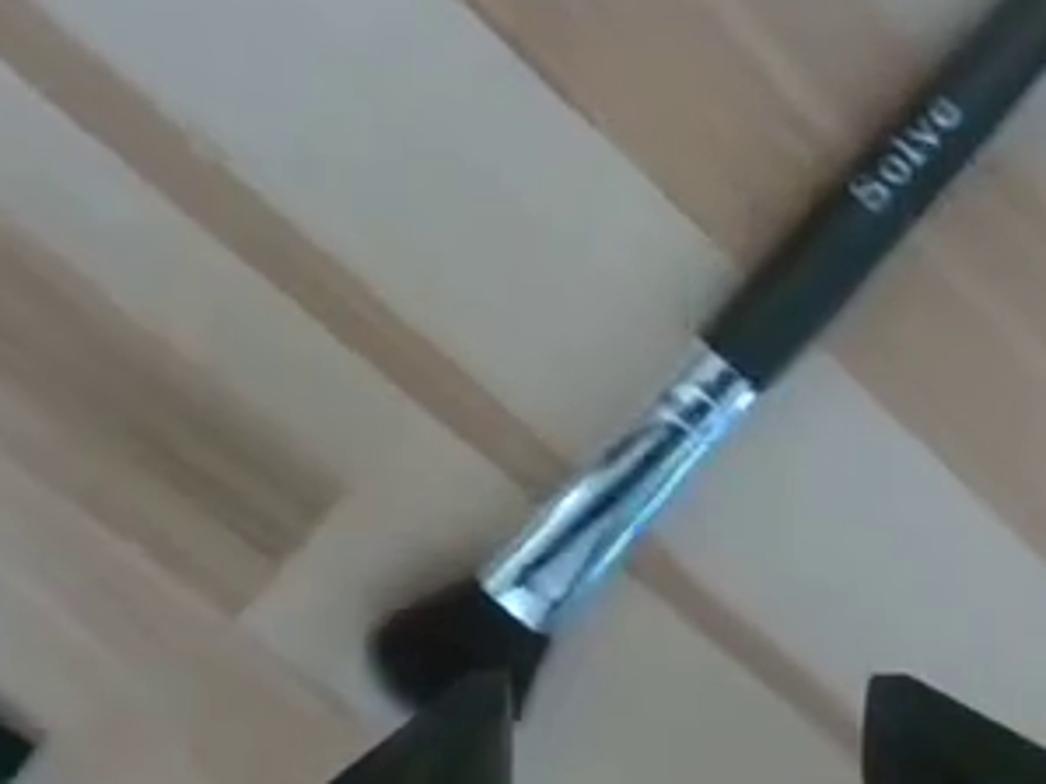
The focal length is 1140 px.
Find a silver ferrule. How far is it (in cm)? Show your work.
Pixel: (557, 561)
Edges: (507, 608), (740, 375)
Span in pixels = √((740 - 507)² + (608 - 375)²) = 330 px
Actual span ≈ 4.7 cm
Depth = focal length × actual span / span in pixels = 1140 × 4.7 / 330 = 16.2 cm
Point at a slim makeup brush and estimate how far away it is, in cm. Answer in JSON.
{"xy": [481, 628], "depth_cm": 16.8}
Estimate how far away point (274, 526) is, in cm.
16.3
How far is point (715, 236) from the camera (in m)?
0.153
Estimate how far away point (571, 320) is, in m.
0.156
